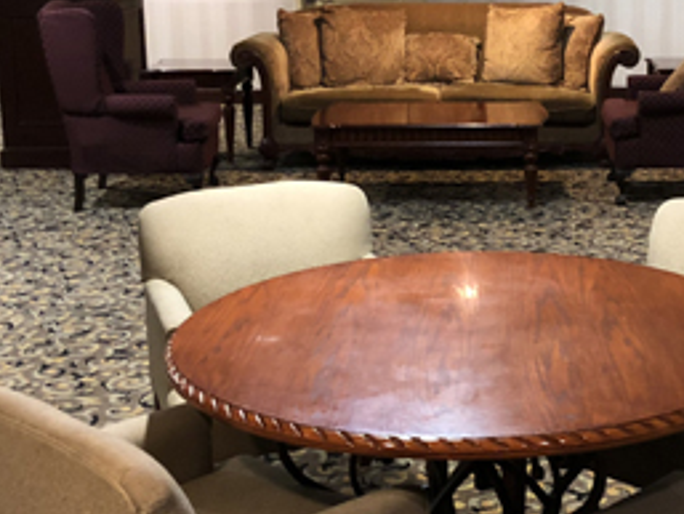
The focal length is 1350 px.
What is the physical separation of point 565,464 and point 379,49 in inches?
246

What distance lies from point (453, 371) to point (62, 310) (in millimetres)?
3551

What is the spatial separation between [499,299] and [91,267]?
3.84 meters

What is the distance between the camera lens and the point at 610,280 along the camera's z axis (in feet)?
10.9

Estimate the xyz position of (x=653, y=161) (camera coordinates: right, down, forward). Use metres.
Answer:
(1.76, -0.54, 7.54)

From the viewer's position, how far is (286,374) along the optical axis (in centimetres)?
277

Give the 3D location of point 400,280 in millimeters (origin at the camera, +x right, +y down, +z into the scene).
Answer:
(147, 59, 3381)

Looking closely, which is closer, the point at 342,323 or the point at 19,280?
the point at 342,323

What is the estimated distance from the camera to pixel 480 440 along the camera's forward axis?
241cm

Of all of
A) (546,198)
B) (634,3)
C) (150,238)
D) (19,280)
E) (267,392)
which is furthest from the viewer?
(634,3)

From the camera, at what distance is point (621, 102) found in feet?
26.3

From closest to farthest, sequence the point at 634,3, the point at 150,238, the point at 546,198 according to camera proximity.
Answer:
the point at 150,238
the point at 546,198
the point at 634,3

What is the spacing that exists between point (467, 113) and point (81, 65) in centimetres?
222

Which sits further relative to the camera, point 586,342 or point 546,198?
point 546,198

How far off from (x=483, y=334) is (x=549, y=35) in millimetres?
6290

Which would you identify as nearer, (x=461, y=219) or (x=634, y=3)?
(x=461, y=219)

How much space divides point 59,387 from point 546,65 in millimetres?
4837

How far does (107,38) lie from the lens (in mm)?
8402

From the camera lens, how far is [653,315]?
302cm

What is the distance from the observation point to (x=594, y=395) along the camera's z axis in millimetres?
2563

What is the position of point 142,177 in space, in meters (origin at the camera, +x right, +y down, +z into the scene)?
(-1.27, -0.52, 9.00)

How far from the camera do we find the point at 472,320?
3.04 meters

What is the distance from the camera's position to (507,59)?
8999 millimetres
